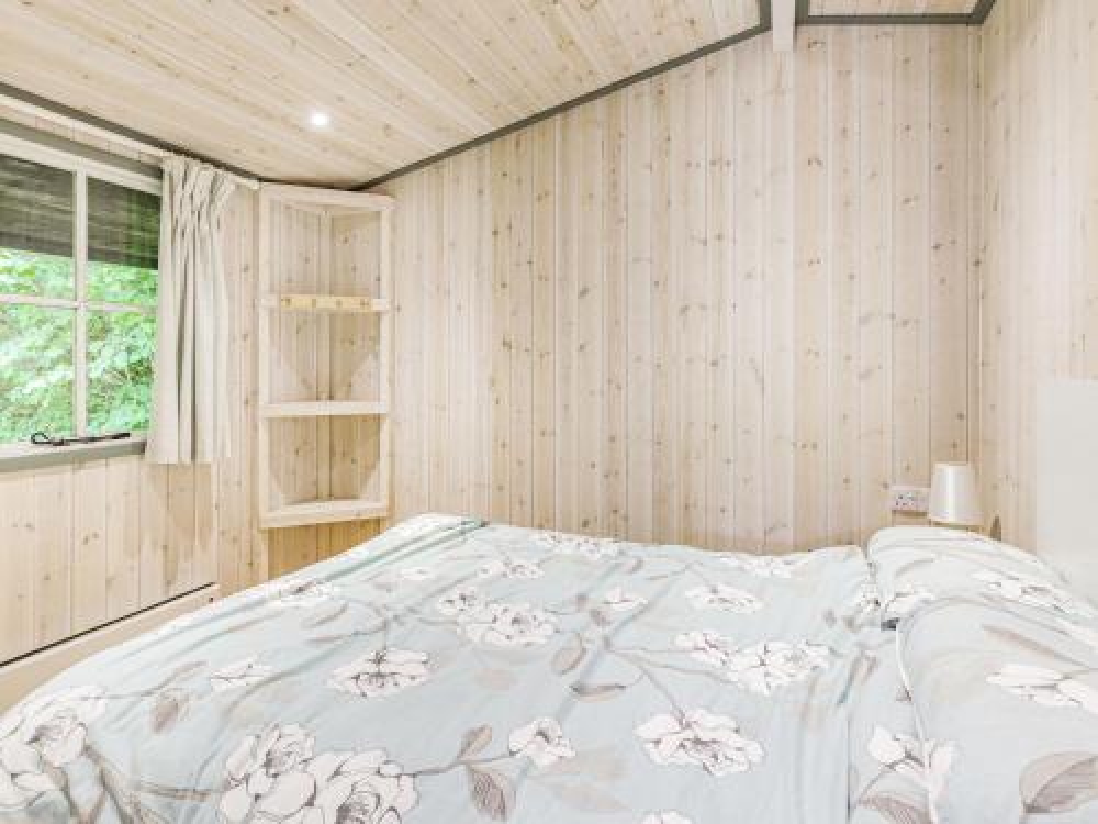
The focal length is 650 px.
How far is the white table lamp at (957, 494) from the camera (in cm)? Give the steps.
Edges: (953, 461), (953, 527)
Real size ≈ 22.0 cm
Size in pixels = 527 - 461 = 66 px
Distance from the camera = focal length * real size / size in pixels = 650 * 22.0 / 66 = 216.7 cm
